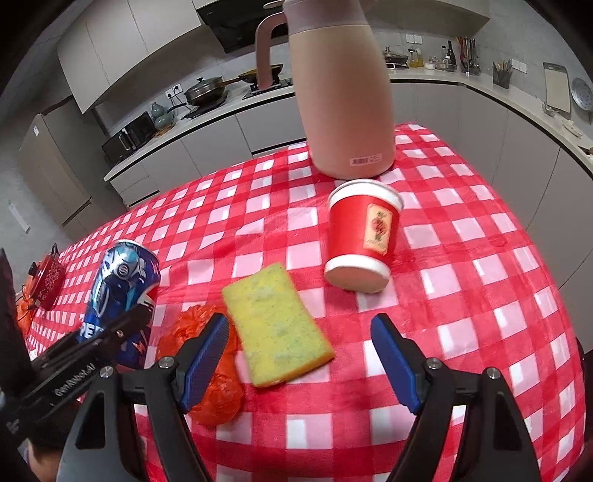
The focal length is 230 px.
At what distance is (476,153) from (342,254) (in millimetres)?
1809

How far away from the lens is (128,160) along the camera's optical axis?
136.3cm

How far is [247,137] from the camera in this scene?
1.366 meters

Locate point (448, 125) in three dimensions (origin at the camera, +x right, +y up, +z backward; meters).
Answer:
(1.158, 1.003, -1.250)

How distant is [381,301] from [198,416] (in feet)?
0.578

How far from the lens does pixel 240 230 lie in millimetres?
272

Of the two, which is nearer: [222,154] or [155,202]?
[155,202]

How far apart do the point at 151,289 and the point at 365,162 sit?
0.910ft

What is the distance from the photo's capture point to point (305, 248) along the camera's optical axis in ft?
0.792

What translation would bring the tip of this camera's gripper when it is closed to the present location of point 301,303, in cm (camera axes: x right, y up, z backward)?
(0.1, -0.3, -5.2)

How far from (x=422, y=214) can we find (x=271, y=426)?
0.853 feet

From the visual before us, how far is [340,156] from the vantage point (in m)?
0.267

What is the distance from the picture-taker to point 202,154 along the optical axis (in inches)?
55.89

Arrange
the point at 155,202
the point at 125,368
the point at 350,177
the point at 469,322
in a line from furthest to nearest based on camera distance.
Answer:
1. the point at 155,202
2. the point at 350,177
3. the point at 469,322
4. the point at 125,368

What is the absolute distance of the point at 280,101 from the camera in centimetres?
117.5

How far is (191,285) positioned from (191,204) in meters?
0.188

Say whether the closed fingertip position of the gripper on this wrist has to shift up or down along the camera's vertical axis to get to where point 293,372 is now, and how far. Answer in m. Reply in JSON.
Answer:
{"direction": "down", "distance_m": 0.049}

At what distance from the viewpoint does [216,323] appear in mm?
103

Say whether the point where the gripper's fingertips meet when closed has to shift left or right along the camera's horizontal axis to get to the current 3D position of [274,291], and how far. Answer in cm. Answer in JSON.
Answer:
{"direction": "left", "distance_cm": 2.1}

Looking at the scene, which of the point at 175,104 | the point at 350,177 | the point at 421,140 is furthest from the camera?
the point at 175,104

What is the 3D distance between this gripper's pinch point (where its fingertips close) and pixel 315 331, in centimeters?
4.1

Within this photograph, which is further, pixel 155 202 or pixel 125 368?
pixel 155 202

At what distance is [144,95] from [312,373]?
2.415 meters

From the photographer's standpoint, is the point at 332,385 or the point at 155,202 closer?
the point at 332,385

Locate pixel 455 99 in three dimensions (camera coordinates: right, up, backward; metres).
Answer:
(1.158, 1.147, -1.067)

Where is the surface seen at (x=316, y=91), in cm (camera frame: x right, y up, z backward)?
(2.0, 18.6, -20.7)

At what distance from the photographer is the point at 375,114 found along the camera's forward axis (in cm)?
21.8
